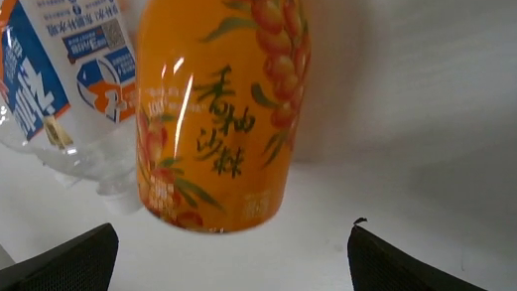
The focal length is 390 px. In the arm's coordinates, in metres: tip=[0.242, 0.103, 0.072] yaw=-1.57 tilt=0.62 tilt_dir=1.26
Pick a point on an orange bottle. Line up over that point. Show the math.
Orange bottle: pixel (224, 35)
Going straight down, the gripper lands at: (231, 232)
Gap right in the image ~ -0.008 m
Gap up in the image ~ 0.070 m
Image right, in the arm's axes = (cos(yaw), sin(yaw)) = (cos(-1.57), sin(-1.57)) = (0.001, -1.000)
Image up, in the arm's axes = (-sin(yaw), cos(yaw)) = (1.000, 0.001)
Move = gap right * image right + gap up * image up = -0.008 * (0.001, -1.000) + 0.070 * (1.000, 0.001) = (0.070, 0.008) m
Goal = tip + move = (0.242, 0.103) + (0.070, 0.008) = (0.312, 0.111) m
Length of the move = sqrt(0.070**2 + 0.008**2) = 0.070 m
Lined up to begin with (within 0.02 m)? 0.070 >= 0.02, so no
